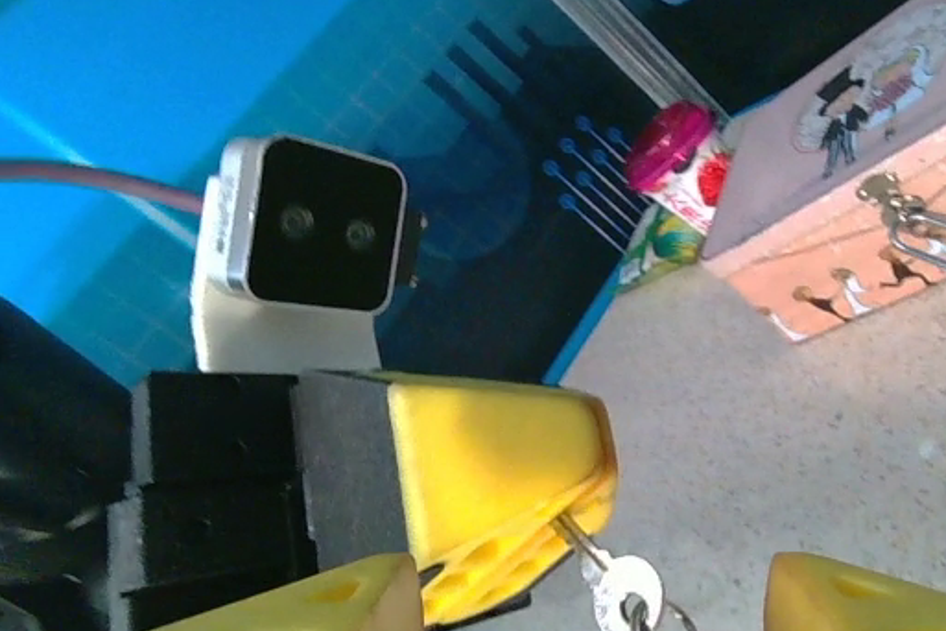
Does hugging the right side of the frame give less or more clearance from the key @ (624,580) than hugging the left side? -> less
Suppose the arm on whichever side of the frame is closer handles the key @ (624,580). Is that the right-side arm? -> yes
